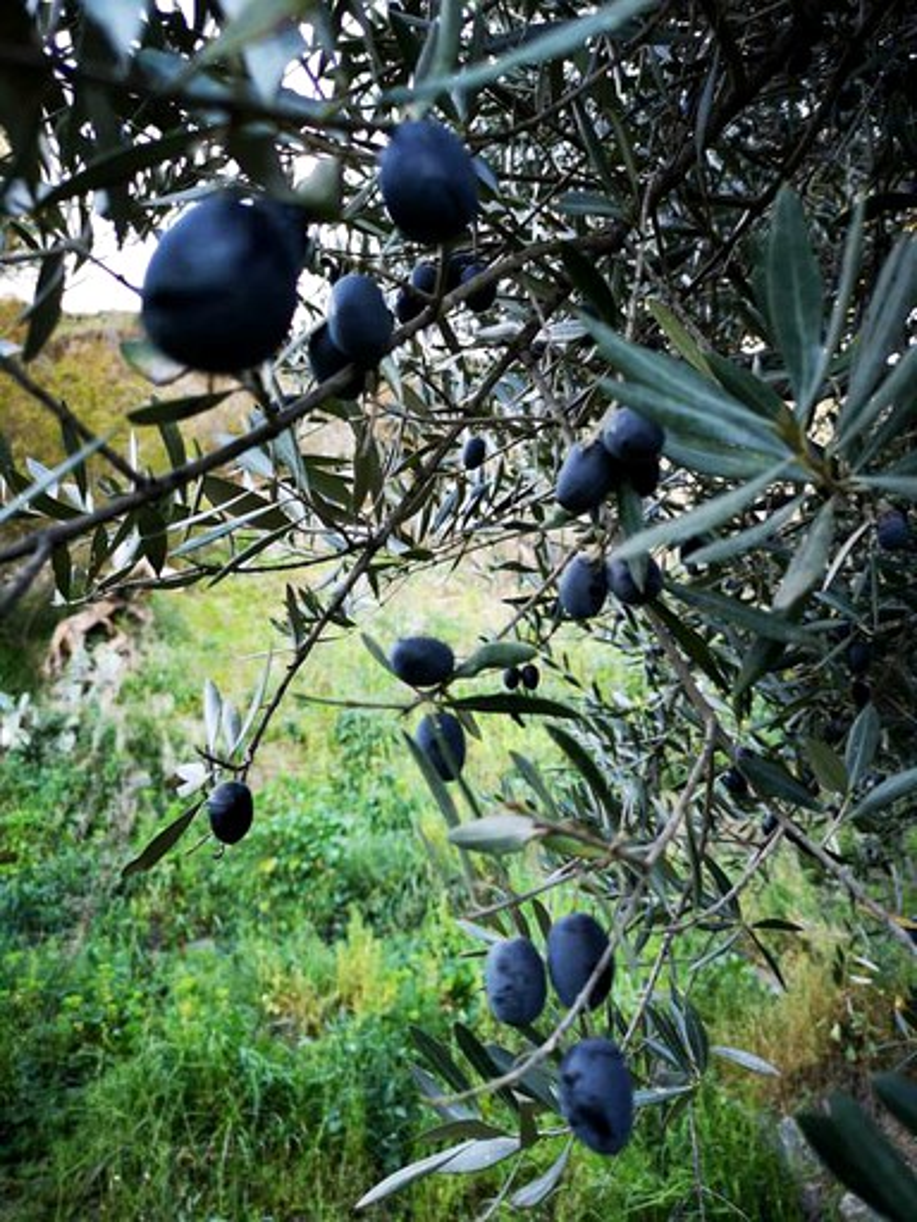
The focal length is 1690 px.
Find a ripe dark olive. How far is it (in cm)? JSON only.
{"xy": [223, 285], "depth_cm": 18.6}
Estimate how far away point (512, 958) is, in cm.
26.2
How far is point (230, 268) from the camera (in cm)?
18.7
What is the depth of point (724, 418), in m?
0.218
